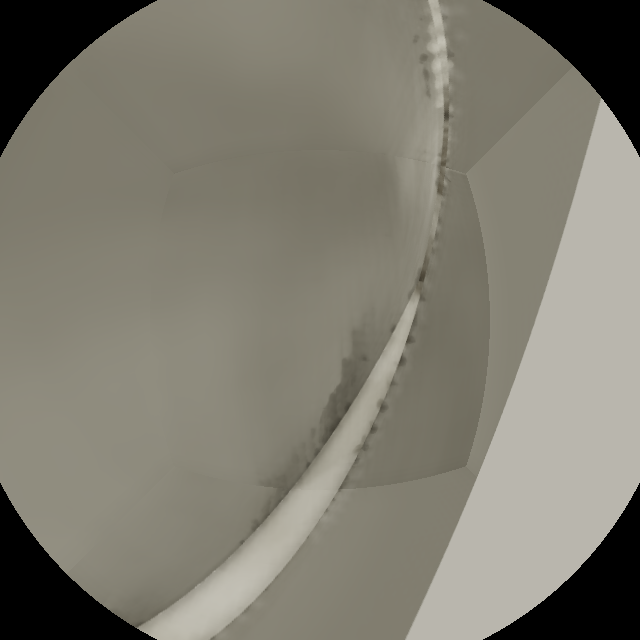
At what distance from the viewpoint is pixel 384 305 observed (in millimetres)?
747

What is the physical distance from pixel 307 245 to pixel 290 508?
0.65m

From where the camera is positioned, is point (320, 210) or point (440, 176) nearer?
point (320, 210)

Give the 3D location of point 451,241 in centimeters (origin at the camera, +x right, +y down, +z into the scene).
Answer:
(7.2, -4.3, 9.8)

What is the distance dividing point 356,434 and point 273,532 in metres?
0.47

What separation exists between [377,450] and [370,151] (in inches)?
13.83

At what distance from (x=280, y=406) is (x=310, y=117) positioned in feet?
1.03

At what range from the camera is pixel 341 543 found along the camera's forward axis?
0.118 feet

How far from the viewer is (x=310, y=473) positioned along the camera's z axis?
560 mm

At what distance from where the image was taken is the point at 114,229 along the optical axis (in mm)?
56

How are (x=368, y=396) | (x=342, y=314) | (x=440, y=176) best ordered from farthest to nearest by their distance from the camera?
(x=440, y=176)
(x=368, y=396)
(x=342, y=314)

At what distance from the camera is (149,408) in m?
0.10

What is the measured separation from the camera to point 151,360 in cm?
9.3

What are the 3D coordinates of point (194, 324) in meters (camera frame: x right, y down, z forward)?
(-0.076, 0.003, 0.116)

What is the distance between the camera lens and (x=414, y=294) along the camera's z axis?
3.09 meters

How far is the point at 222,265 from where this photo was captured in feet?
0.40

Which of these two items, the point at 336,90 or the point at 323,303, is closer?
the point at 336,90

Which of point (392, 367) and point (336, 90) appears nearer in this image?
point (336, 90)

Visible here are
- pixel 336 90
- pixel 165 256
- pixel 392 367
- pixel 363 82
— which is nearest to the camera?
pixel 165 256

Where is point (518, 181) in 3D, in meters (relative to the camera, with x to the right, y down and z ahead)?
(0.025, -0.017, 0.015)

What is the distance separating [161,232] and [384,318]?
0.85 meters

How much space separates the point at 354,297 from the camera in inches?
15.17

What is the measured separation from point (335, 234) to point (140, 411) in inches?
9.81
